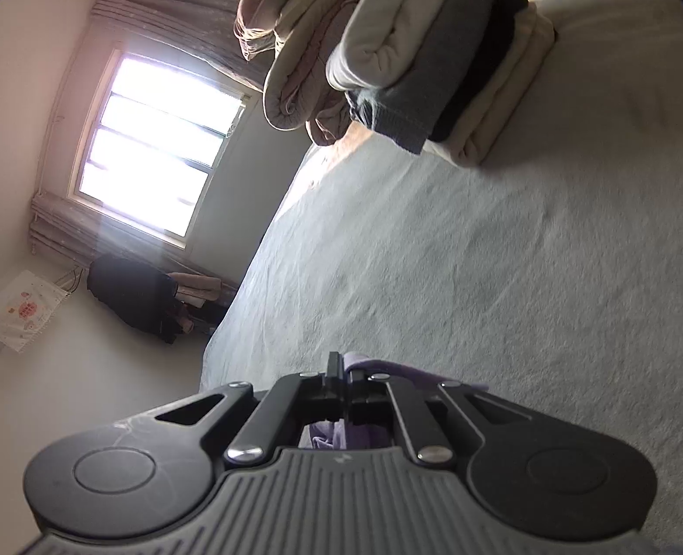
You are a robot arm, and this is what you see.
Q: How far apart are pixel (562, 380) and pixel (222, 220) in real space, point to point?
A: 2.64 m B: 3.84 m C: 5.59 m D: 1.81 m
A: A
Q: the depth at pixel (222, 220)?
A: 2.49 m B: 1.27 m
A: A
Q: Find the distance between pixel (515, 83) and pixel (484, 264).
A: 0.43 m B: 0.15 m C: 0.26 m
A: B
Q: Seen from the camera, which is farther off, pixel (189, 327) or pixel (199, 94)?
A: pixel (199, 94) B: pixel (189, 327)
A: B
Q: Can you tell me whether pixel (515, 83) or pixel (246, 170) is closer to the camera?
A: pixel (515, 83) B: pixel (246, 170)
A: A
